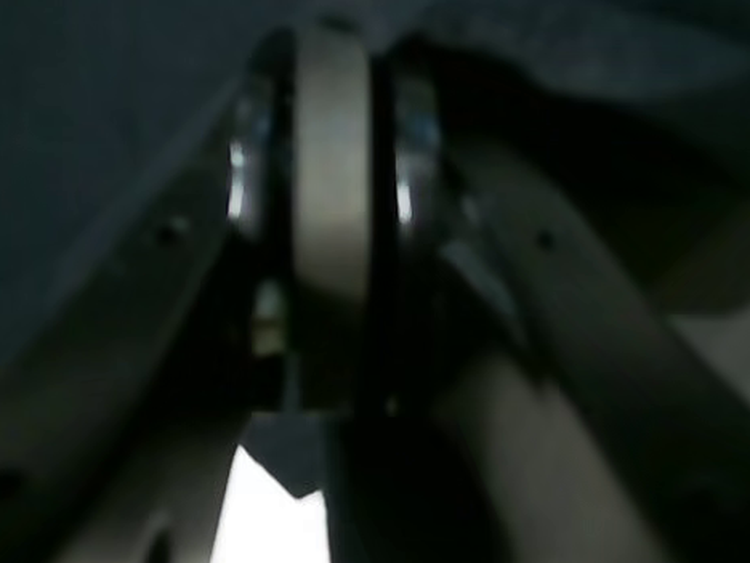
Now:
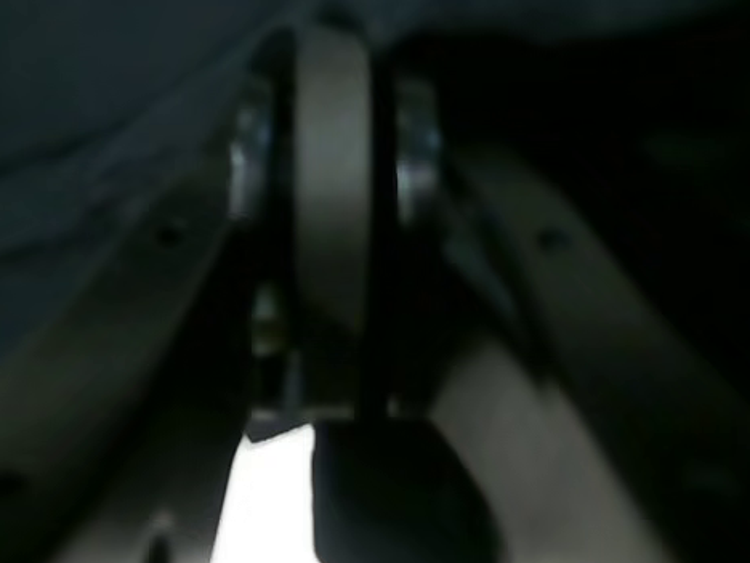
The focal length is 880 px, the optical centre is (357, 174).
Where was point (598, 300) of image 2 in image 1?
on the gripper
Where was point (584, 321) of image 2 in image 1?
on the gripper
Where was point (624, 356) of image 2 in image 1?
on the gripper
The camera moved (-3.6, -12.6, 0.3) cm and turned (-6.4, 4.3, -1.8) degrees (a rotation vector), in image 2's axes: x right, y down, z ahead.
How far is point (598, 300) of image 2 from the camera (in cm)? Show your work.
Match in image 1: it moves with the camera, so can't triangulate
Estimated depth ~ 7.6 cm
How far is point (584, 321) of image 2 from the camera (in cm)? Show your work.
Match in image 1: it moves with the camera, so can't triangulate
Estimated depth ~ 7.3 cm
